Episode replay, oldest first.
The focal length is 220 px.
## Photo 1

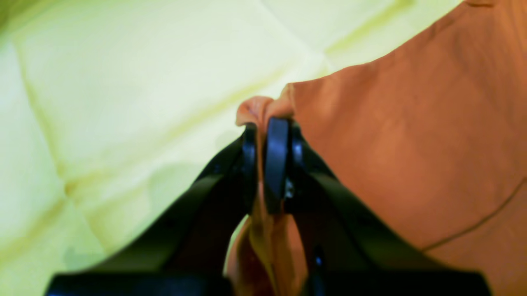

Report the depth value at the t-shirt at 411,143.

19.0 cm

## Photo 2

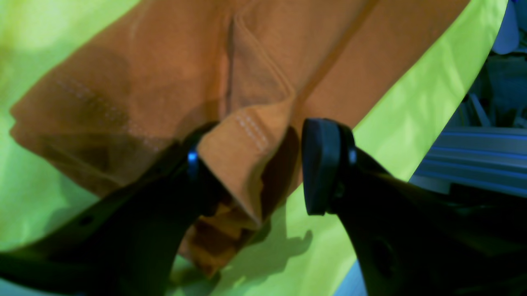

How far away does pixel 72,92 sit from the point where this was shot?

8.8 cm

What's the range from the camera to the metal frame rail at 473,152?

28.2 cm

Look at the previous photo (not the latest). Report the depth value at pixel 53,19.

21.3 cm

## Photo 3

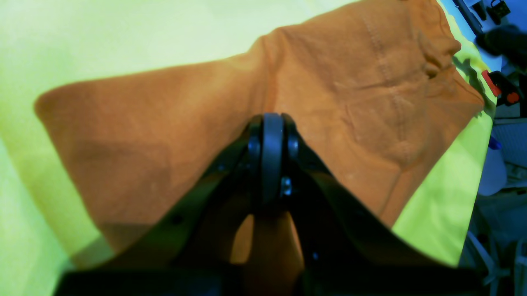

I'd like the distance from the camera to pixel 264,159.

9.5 cm

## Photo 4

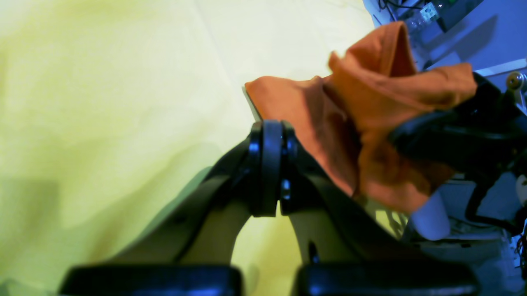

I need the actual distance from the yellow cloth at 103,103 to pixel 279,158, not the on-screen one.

9.8 cm

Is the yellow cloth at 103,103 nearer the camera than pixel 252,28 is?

yep

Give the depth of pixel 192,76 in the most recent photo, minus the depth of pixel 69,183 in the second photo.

7.0 cm

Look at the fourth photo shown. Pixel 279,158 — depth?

9.7 cm

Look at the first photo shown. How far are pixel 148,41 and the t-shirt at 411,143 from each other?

25.7 cm

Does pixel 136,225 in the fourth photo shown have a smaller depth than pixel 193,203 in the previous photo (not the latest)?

nope

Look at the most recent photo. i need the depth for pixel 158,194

11.7 cm

